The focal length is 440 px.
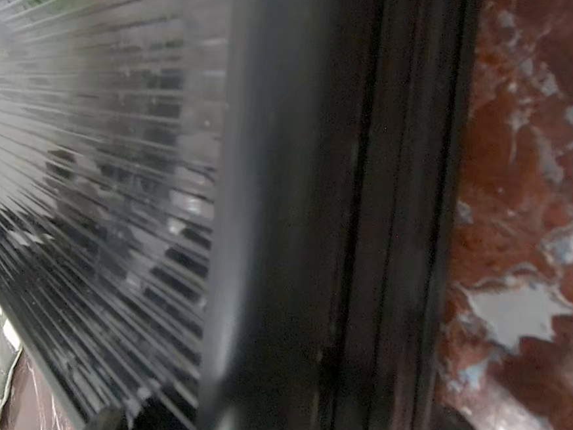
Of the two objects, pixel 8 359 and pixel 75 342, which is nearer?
pixel 75 342

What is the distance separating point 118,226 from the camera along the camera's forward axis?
0.11 meters

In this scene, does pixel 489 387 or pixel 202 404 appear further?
pixel 489 387

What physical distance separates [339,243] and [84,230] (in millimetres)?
85

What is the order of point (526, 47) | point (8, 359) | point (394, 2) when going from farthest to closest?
point (8, 359) → point (526, 47) → point (394, 2)

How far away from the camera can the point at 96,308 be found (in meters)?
0.12

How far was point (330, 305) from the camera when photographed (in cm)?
7.5

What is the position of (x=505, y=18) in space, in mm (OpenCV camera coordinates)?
(51, -43, 102)

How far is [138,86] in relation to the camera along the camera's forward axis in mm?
101

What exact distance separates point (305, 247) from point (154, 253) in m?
0.04

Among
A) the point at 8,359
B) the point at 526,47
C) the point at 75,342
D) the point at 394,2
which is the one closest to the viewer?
the point at 394,2

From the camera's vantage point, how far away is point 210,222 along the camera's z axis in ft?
0.27

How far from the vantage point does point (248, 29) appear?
0.07 metres

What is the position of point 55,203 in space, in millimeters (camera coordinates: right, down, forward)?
(-76, -4, 143)

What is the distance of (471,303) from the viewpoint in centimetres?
11.3

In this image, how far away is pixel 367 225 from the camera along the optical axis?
3.08 inches

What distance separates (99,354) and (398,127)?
0.09 meters

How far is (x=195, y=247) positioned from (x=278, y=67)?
0.123ft

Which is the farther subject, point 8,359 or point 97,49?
point 8,359

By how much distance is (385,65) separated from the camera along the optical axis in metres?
0.07

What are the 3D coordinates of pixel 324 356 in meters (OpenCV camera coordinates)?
(0.006, 0.022, 0.077)

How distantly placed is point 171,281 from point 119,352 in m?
0.03

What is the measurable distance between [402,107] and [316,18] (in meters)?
0.03
